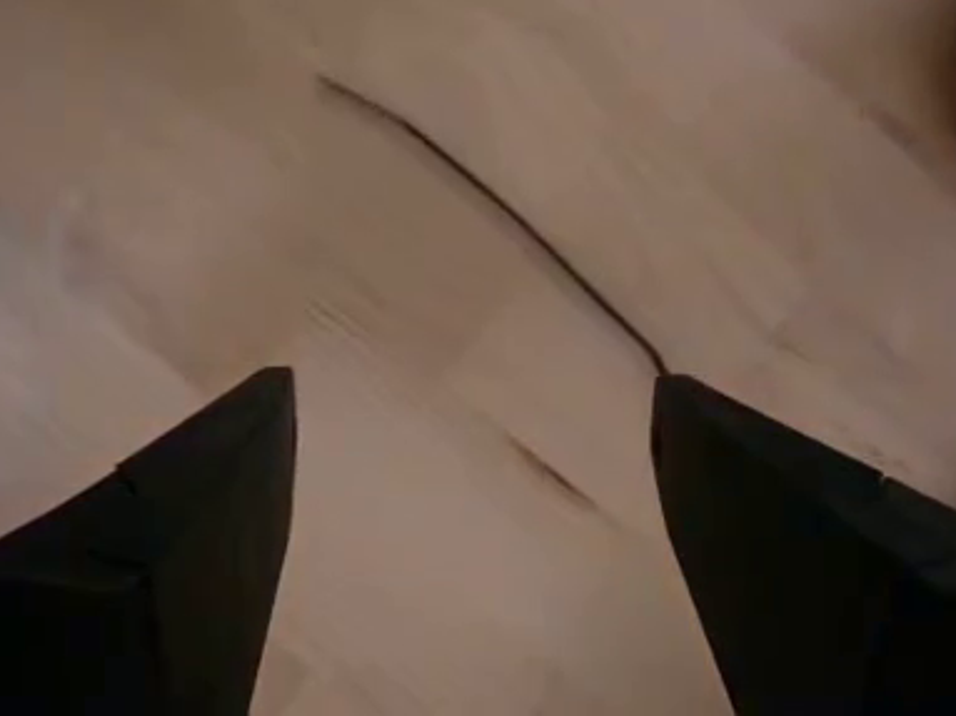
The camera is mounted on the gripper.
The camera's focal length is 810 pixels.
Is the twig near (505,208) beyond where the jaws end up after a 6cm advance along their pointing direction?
yes
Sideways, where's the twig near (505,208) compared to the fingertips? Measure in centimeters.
right: 2.1
